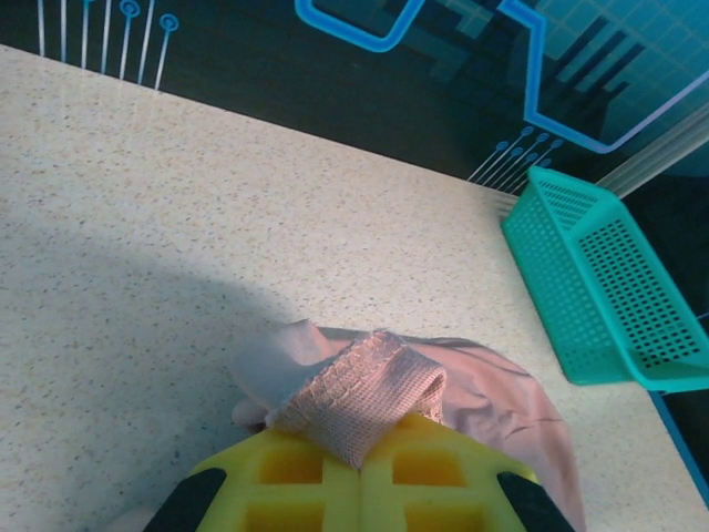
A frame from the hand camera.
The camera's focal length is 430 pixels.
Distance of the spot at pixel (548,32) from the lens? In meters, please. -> 0.533 metres.
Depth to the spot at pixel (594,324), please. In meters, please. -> 0.546 metres.
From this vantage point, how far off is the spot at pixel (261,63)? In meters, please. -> 0.500 metres.
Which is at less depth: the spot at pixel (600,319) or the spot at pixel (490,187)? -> The spot at pixel (600,319).
